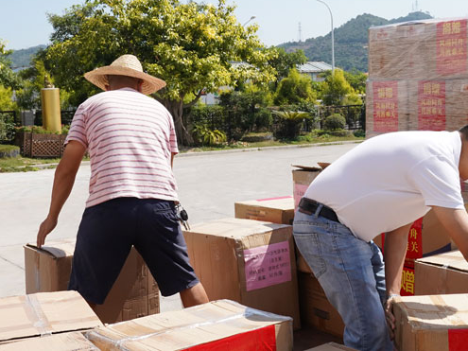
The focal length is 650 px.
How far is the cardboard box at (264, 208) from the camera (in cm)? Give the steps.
Edge pixels: (234, 205), (294, 210)
Physical span ≈ 40.5 cm
Span in the image = √((294 - 234)² + (210 - 205)²) = 60 px
Distance from the camera = focal length · physical span / span in the image = 650 · 40.5 / 60 = 438.8 cm
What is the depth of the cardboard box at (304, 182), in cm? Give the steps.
Edge pixels: (329, 162), (294, 208)
Physical span ≈ 36.3 cm
Span in the image = √((329 - 294)² + (208 - 162)²) = 58 px
Distance from the camera = focal length · physical span / span in the image = 650 · 36.3 / 58 = 406.8 cm
